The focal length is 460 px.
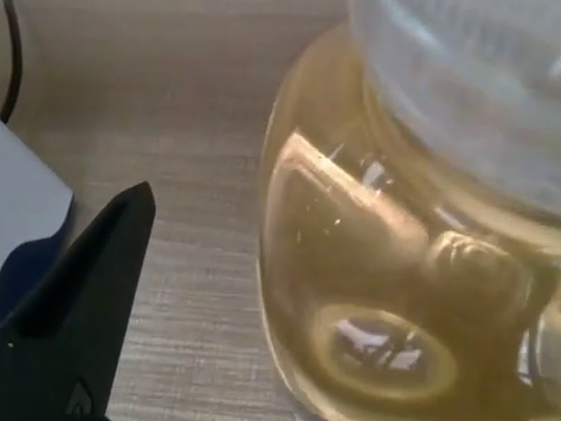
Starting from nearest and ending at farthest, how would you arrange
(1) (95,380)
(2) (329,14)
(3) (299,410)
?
(1) (95,380), (3) (299,410), (2) (329,14)

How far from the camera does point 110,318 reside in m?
0.092

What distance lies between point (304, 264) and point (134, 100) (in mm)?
131

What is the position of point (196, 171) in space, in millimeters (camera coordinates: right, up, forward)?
(-41, 19, 220)

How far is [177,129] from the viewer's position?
23.3 centimetres

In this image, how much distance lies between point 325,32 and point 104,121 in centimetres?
13.3

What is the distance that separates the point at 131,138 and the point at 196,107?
0.037 m

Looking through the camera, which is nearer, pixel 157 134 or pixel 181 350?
pixel 181 350

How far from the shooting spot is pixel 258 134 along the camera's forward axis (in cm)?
23.0

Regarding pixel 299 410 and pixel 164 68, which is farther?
pixel 164 68

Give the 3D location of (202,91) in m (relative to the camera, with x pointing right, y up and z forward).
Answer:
(-0.042, 0.065, 0.246)

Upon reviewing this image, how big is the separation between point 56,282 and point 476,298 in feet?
0.535

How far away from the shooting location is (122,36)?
0.269 m

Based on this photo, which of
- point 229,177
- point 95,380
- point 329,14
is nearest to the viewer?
point 95,380

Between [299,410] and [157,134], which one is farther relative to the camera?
[157,134]

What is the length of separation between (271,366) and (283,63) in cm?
16.3

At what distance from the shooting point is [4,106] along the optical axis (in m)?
0.238

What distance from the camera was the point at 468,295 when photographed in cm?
18.7

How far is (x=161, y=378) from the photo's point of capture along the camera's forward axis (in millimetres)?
173

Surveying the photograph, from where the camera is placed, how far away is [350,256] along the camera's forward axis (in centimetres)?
20.0

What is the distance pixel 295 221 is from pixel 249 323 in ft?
0.169

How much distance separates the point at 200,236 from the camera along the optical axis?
0.203 metres

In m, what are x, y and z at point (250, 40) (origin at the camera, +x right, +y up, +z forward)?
(-0.017, 0.098, 0.262)
